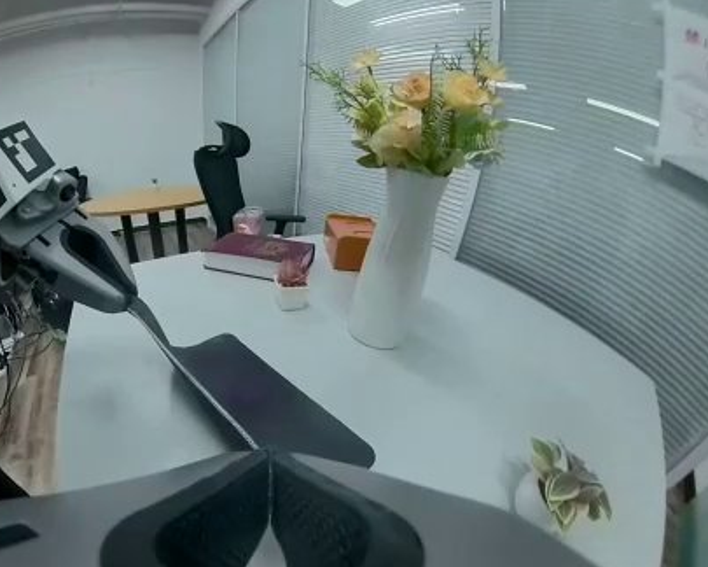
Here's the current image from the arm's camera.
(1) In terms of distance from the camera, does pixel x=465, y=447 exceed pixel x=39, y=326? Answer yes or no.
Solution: No
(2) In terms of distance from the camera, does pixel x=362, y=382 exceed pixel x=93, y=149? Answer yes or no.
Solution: No
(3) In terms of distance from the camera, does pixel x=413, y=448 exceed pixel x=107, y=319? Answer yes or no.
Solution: No
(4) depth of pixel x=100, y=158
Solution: 211.6 centimetres
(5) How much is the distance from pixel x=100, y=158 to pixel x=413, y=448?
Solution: 392.4 centimetres
